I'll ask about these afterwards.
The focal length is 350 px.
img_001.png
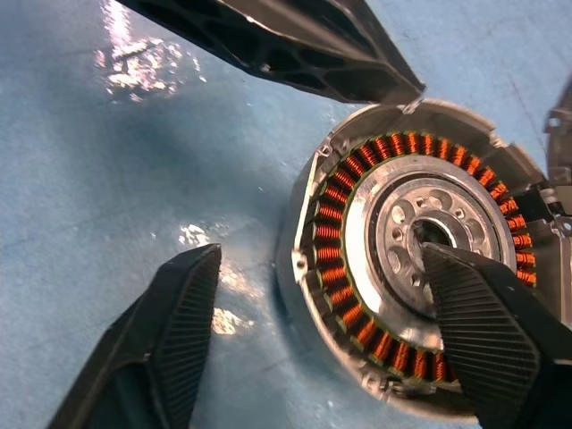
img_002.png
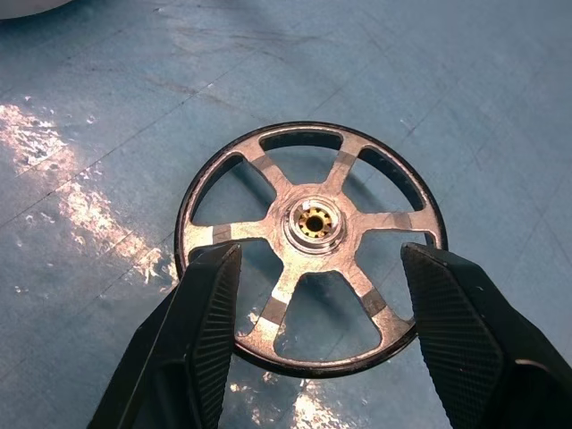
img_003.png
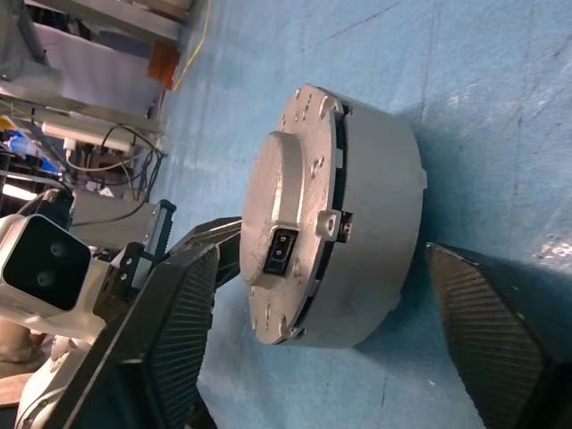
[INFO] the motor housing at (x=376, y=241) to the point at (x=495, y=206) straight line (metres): 0.035
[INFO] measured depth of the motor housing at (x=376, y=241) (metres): 0.091
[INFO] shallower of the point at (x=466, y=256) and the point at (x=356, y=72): point at (x=466, y=256)
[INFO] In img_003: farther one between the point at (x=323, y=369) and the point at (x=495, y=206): point at (x=323, y=369)
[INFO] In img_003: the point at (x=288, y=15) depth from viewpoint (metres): 0.257
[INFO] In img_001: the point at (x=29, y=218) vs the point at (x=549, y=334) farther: point at (x=29, y=218)
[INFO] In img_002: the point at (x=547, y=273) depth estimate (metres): 0.171
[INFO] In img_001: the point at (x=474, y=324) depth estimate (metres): 0.077
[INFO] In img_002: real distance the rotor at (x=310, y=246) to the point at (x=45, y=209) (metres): 0.092
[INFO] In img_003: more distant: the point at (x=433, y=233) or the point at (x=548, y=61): point at (x=433, y=233)
